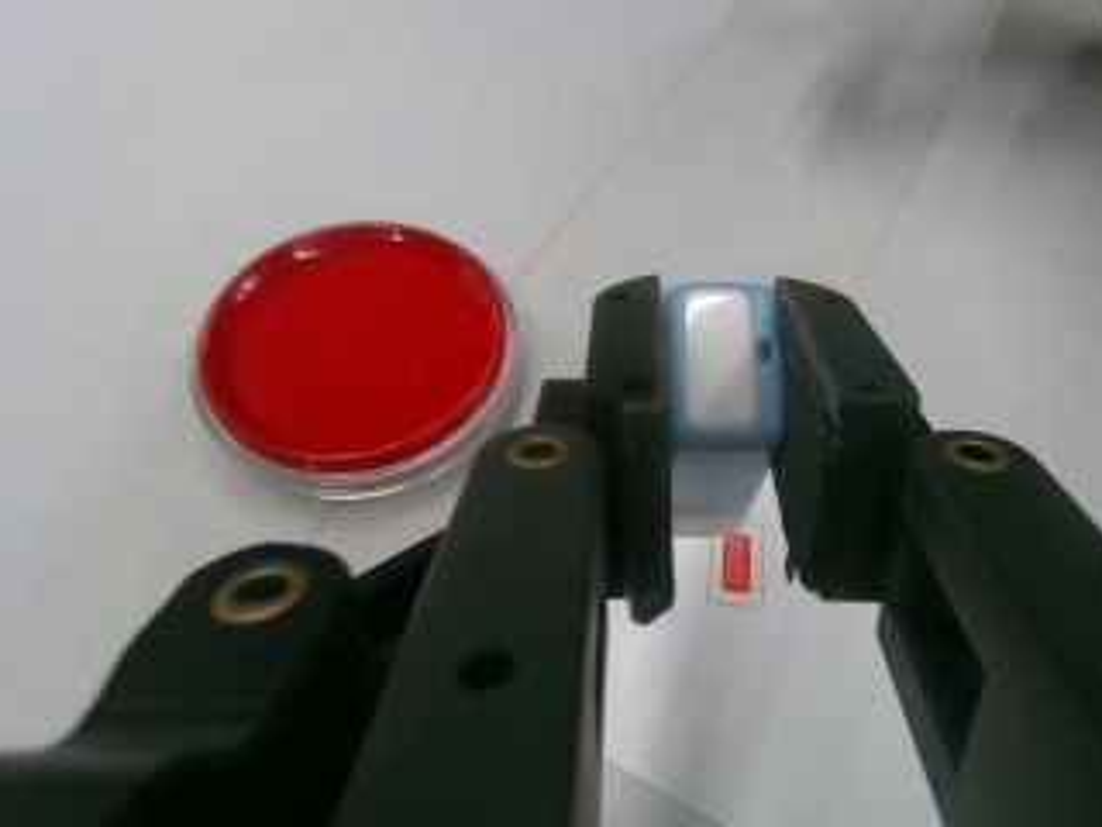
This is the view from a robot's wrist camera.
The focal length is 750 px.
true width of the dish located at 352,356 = 7.3 centimeters
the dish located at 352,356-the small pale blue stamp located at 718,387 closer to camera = The small pale blue stamp
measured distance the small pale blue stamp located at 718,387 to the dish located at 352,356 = 12.3 centimeters
